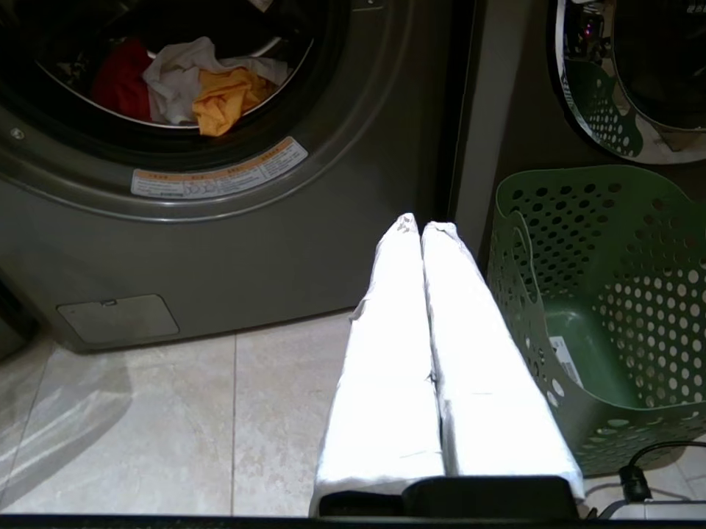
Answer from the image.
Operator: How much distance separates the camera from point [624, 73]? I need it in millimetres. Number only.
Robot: 598
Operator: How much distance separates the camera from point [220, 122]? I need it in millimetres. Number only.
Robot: 696
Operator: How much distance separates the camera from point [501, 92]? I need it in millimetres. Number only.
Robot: 616
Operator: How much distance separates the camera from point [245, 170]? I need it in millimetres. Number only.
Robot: 675
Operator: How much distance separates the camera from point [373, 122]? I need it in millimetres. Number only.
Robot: 631
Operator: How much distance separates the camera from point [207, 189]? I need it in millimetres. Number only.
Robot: 676
